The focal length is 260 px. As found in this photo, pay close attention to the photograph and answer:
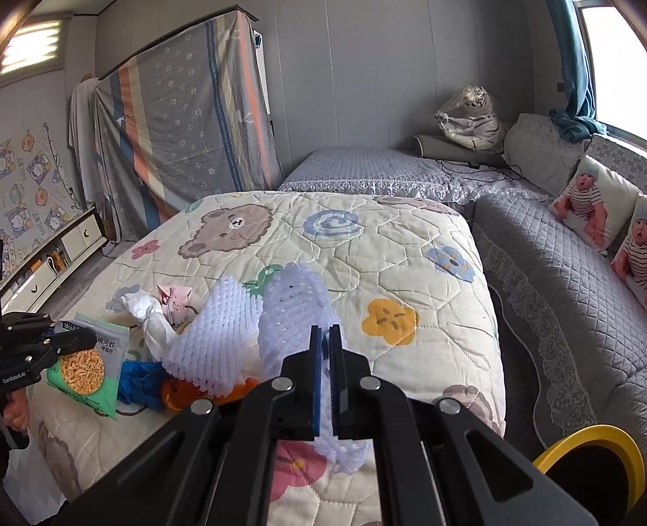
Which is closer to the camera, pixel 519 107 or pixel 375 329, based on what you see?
pixel 375 329

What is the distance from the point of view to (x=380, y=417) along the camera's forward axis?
6.3 centimetres

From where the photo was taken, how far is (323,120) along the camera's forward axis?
1793 millimetres

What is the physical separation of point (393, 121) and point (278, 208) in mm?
1642

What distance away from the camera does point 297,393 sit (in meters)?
0.08

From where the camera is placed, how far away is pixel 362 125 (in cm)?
178.8

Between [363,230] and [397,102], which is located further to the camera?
[397,102]

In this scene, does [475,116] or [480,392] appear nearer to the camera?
[480,392]

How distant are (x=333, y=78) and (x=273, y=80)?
468 mm

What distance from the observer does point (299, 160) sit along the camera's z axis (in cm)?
199.6

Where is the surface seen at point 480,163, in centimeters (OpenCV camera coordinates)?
(108.7, -69.5, 145.8)

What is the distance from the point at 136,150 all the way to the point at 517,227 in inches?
94.32

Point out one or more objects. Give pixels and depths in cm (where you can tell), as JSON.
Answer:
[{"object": "foam net", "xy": [292, 313]}, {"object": "quilt", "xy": [409, 266], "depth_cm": 33.9}]

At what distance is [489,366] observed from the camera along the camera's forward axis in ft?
0.70

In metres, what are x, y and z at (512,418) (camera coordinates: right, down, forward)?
(0.590, 0.484, 0.533)

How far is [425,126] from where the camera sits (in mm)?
1699

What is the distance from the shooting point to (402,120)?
1.71m

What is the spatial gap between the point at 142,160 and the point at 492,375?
89.03 inches
